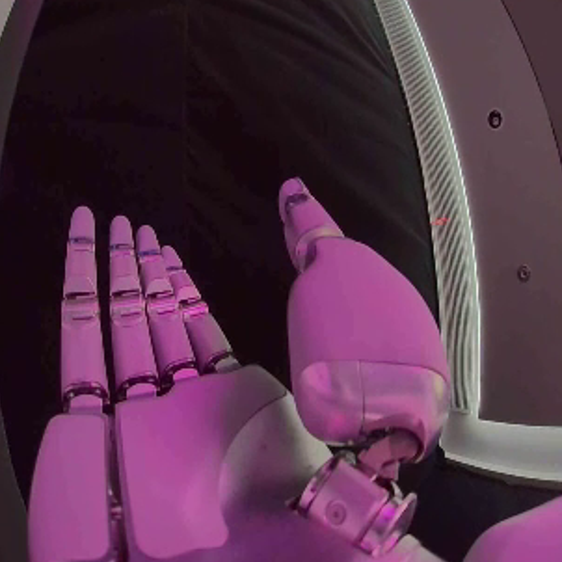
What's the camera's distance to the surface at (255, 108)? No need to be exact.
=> About 76 centimetres
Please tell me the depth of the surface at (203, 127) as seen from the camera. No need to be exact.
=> About 66 centimetres
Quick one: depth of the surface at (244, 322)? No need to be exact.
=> About 70 centimetres
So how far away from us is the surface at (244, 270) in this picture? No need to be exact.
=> About 71 centimetres
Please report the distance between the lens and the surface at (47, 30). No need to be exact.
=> About 35 centimetres
